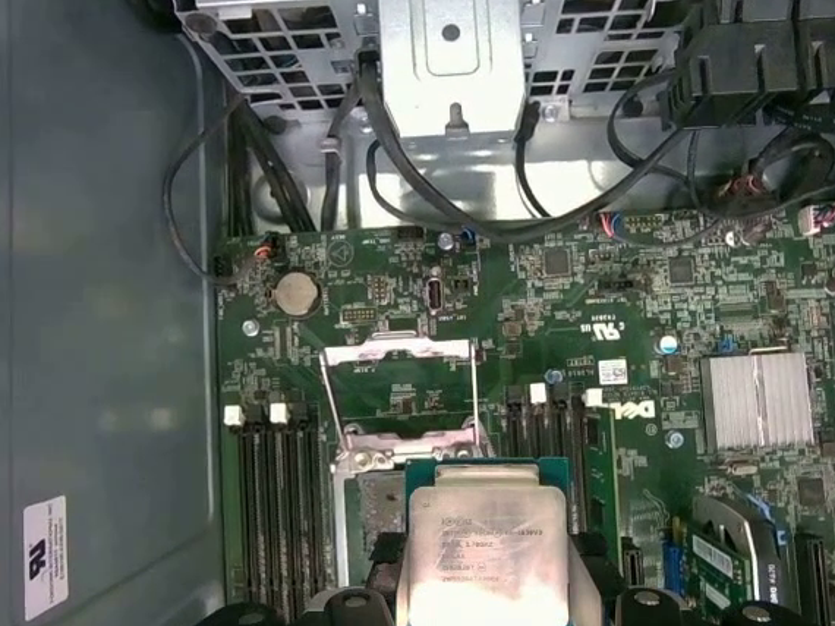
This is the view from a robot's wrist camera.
Input: How wide do my fingers need to spread to hold the silver heatsink at 756,395?
(1) 0.01 metres
(2) 0.02 metres
(3) 0.05 metres
Output: (3) 0.05 metres
Input: Along the viewing direction, how far away is the silver heatsink at 756,395?
(1) 0.03 metres
(2) 0.07 metres
(3) 0.13 metres
(4) 0.26 metres
Output: (4) 0.26 metres
